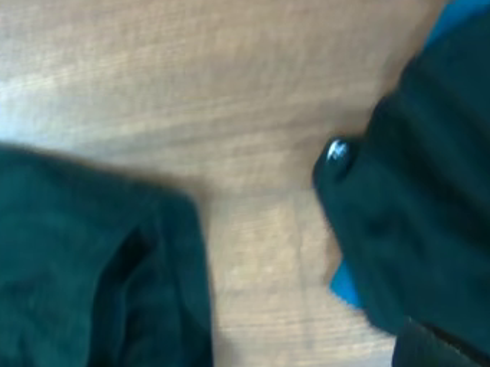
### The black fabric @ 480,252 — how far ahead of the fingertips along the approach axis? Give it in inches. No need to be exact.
6

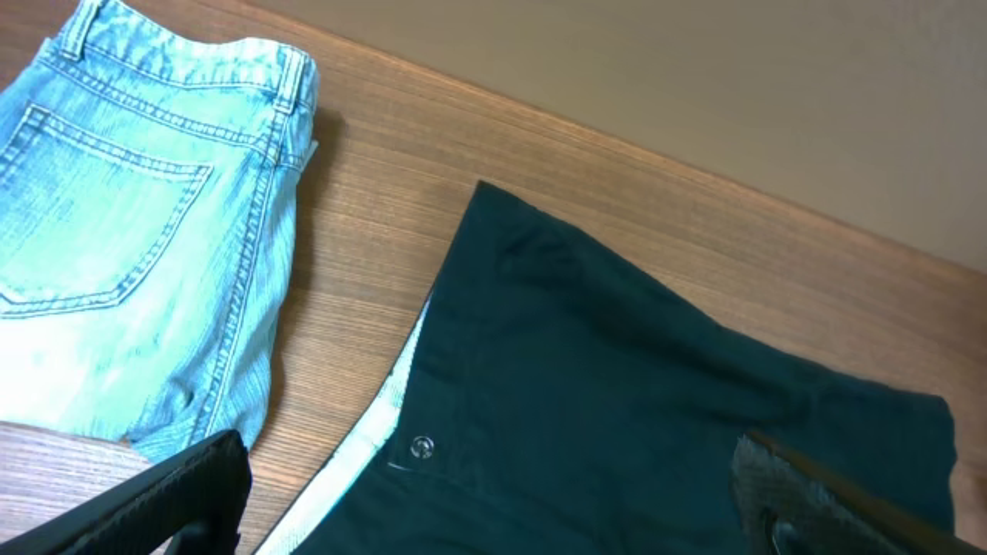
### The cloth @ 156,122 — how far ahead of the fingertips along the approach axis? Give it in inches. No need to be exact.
12

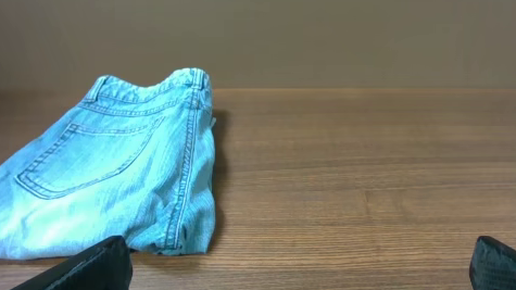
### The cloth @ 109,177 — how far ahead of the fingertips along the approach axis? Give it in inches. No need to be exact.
8

